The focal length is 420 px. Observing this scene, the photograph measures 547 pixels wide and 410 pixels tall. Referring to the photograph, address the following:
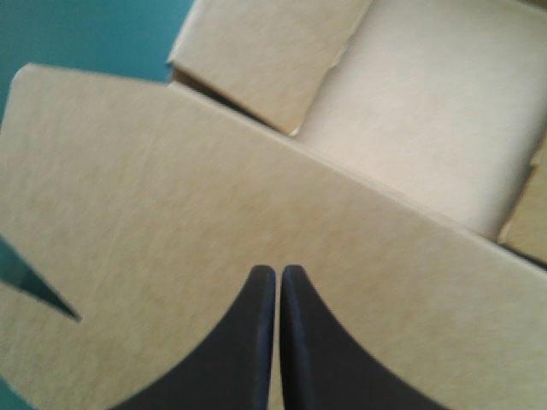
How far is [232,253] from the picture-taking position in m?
0.261

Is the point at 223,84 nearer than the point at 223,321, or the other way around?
the point at 223,321

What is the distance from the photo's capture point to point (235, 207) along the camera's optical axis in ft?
0.842

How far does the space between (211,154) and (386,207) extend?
0.356 feet

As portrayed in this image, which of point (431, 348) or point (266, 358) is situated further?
point (431, 348)

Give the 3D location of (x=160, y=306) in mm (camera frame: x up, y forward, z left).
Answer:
(-80, 280, 74)

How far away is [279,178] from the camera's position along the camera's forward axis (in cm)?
25.0

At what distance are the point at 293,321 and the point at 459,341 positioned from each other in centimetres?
19.6

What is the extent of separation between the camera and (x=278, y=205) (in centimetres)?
25.1

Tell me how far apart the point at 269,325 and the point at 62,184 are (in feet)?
0.762

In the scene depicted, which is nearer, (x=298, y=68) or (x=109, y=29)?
(x=298, y=68)

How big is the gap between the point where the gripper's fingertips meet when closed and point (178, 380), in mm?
58

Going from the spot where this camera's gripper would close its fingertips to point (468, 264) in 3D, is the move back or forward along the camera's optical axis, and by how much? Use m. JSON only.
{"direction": "forward", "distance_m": 0.120}

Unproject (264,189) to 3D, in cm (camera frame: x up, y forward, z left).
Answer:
(-0.2, 25.2, 0.5)

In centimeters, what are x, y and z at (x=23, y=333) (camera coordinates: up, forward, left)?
(-11.2, 32.1, 18.7)

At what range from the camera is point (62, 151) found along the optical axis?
27.8cm

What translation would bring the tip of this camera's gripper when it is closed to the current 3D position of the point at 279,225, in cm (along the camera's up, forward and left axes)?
(0.8, 13.0, -0.3)

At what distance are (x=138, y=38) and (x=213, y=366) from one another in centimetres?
34.8

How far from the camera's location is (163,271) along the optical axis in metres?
0.274

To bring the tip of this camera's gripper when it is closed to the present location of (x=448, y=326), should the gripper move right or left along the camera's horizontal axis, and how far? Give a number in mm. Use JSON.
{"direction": "right", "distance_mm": 100}

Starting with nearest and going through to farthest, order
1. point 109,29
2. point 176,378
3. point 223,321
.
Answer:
point 176,378
point 223,321
point 109,29

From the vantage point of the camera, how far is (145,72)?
35.9 cm

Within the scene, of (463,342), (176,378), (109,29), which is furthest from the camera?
(109,29)

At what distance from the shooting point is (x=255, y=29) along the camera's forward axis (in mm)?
263

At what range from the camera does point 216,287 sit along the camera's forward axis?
0.268m

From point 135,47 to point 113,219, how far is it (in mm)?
166
